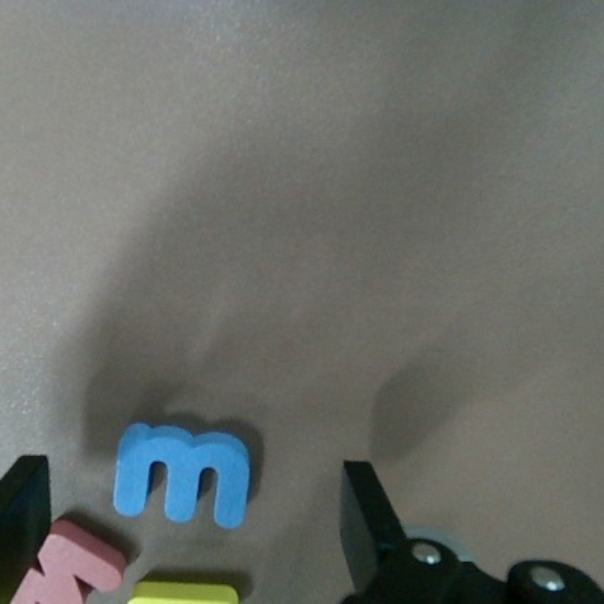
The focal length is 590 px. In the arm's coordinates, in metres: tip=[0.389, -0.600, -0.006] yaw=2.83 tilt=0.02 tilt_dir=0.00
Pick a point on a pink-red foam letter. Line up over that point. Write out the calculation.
Pink-red foam letter: pixel (68, 575)
Going straight down, the gripper lands at: (194, 496)
Error right in the picture ≈ -0.035 m
Error up in the picture ≈ -0.020 m
Picture right, in the arm's axes = (cos(yaw), sin(yaw)) = (cos(2.83), sin(2.83)) = (-0.952, 0.307)
Picture up, in the arm's axes = (-sin(yaw), cos(yaw)) = (-0.307, -0.952)
Move = error right * picture right + error up * picture up = -0.035 * (-0.952, 0.307) + (-0.020) * (-0.307, -0.952) = (0.039, 0.008) m
Goal = tip + move = (0.389, -0.600) + (0.039, 0.008) = (0.428, -0.592) m
Distance to move = sqrt(0.039^2 + 0.008^2) = 0.040 m
Lined up to begin with (within 0.02 m)? 0.040 >= 0.02, so no
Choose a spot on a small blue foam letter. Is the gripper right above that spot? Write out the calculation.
Small blue foam letter: pixel (182, 471)
Going straight down, the gripper lands at: (194, 496)
Error right in the picture ≈ -0.002 m
Error up in the picture ≈ 0.011 m
Picture right, in the arm's axes = (cos(yaw), sin(yaw)) = (cos(2.83), sin(2.83)) = (-0.952, 0.307)
Picture up, in the arm's axes = (-sin(yaw), cos(yaw)) = (-0.307, -0.952)
Move = error right * picture right + error up * picture up = -0.002 * (-0.952, 0.307) + 0.011 * (-0.307, -0.952) = (-0.001, -0.011) m
Goal = tip + move = (0.389, -0.600) + (-0.001, -0.011) = (0.388, -0.611) m
Distance to move = sqrt((-0.001)^2 + (-0.011)^2) = 0.011 m
Lined up (within 0.02 m)? 0.011 < 0.02, so yes
